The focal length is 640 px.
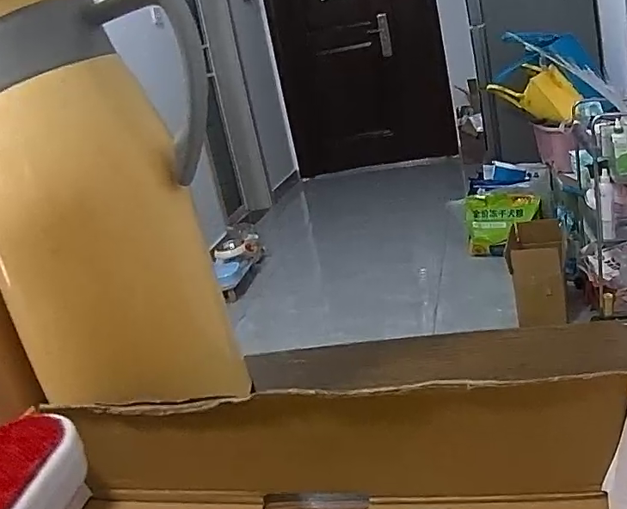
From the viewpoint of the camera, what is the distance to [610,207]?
5.876 feet

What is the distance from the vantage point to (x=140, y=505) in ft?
1.14

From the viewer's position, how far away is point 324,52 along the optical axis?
4.52m

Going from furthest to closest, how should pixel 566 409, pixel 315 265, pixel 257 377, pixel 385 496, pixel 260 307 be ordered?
pixel 315 265 > pixel 260 307 > pixel 257 377 > pixel 385 496 > pixel 566 409

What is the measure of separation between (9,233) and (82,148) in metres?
0.07

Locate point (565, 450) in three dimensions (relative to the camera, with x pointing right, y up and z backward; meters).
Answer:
(0.114, -0.087, -0.264)

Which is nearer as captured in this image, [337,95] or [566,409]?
[566,409]

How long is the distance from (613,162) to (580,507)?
1612mm

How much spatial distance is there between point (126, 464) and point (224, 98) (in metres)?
3.94

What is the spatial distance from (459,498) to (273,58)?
4711 millimetres

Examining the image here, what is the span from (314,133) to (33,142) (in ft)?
14.65

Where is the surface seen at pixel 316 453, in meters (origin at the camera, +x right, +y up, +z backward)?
(0.000, -0.098, -0.306)

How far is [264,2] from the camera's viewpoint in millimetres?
4513

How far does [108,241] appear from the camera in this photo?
1.191ft

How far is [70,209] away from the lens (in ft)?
1.16

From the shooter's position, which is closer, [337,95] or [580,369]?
[580,369]

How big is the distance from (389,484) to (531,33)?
255.1cm

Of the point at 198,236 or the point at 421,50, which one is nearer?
the point at 198,236

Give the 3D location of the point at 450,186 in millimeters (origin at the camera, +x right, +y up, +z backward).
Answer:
(845, 448, -3996)

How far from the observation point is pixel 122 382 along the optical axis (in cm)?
38.1

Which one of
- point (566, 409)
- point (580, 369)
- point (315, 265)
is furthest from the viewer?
point (315, 265)

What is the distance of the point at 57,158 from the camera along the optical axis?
34.9 cm

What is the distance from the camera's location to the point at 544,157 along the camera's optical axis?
256.8cm
